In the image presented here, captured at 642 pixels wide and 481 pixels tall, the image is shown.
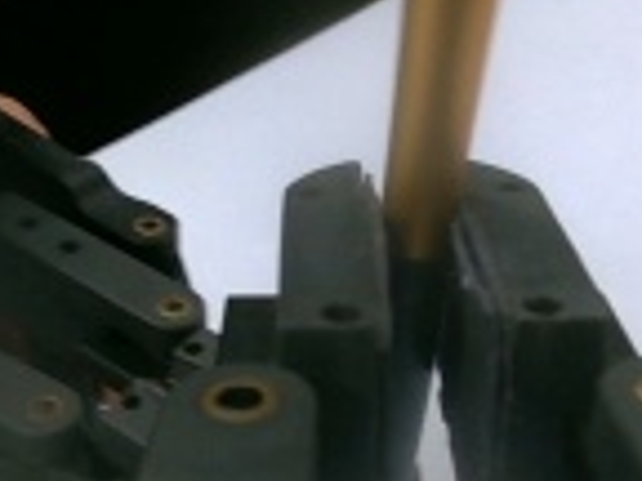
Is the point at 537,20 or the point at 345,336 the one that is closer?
the point at 345,336

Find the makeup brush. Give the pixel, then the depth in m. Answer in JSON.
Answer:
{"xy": [452, 6], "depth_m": 0.083}

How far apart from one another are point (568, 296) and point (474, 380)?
0.45 inches

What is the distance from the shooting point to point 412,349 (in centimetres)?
10.2

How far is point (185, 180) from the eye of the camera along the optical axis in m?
0.467

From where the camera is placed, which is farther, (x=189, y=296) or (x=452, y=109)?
(x=189, y=296)

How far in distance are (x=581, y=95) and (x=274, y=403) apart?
371 mm

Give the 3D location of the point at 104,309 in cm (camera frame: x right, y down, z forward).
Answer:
(-3.5, 1.1, 15.7)

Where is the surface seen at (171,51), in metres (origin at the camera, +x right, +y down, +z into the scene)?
(-0.140, -0.178, 0.900)

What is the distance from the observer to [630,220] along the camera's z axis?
0.336m

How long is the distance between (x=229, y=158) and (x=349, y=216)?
382 mm

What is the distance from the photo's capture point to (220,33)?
92.0cm

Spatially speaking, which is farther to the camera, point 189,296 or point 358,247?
point 189,296

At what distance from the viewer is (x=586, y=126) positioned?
39.3 cm

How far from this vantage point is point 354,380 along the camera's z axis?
0.253 feet

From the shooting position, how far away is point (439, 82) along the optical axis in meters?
0.087

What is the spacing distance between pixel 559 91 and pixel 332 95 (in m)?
0.121

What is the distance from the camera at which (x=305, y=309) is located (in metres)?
0.079
